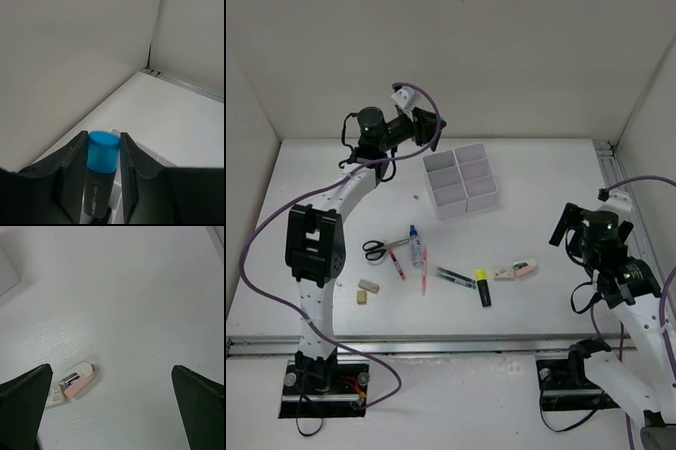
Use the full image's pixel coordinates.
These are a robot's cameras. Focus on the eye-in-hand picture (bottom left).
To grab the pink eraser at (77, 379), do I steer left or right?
Left
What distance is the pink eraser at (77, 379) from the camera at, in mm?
341 mm
